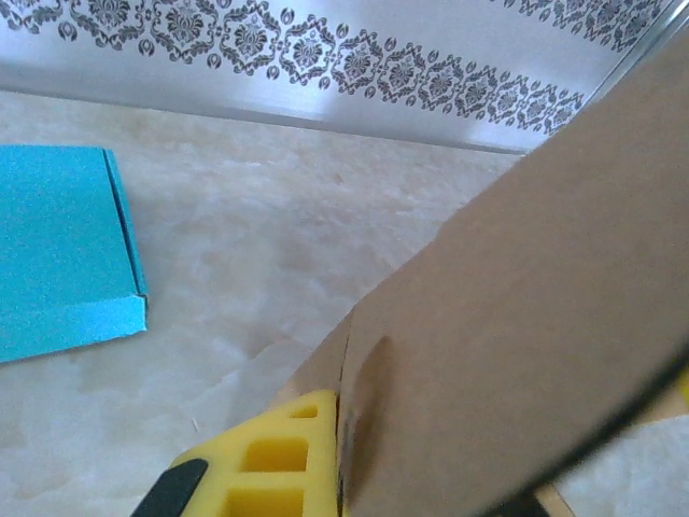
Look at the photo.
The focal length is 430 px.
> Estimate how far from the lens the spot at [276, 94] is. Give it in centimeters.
roughly 45.1 cm
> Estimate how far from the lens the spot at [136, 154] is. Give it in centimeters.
roughly 34.2 cm
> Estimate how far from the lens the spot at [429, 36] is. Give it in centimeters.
roughly 46.0 cm
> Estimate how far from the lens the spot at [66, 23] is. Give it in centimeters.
roughly 34.2 cm
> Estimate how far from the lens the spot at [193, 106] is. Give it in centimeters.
roughly 42.6 cm
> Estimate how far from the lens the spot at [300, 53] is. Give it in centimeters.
roughly 42.7 cm
